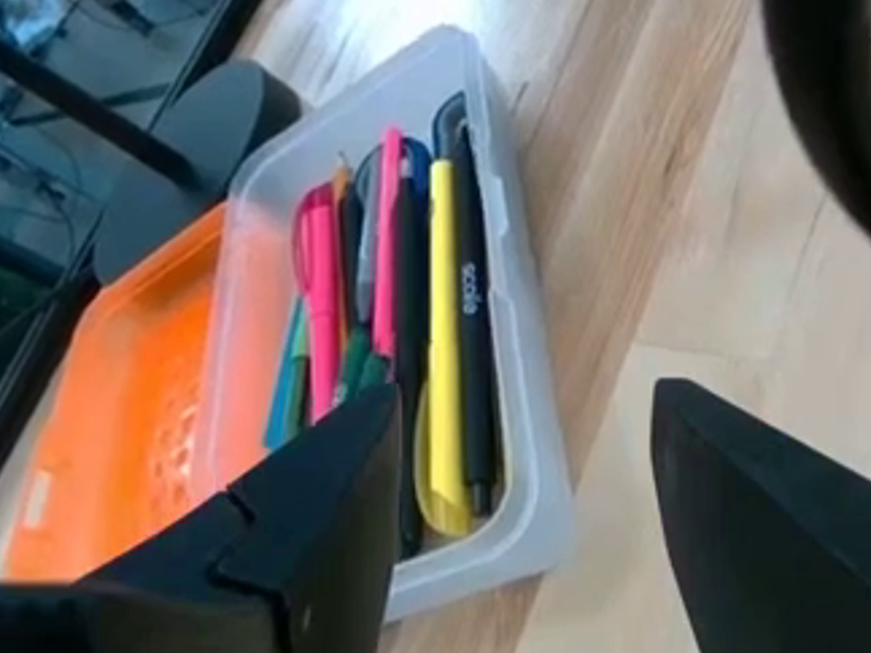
Prompt: How long is a straight line from the fingertips to the box located at column 519, row 543? Answer in a sentence.
Response: The box located at column 519, row 543 lies roughly 11.5 centimetres from the fingertips.

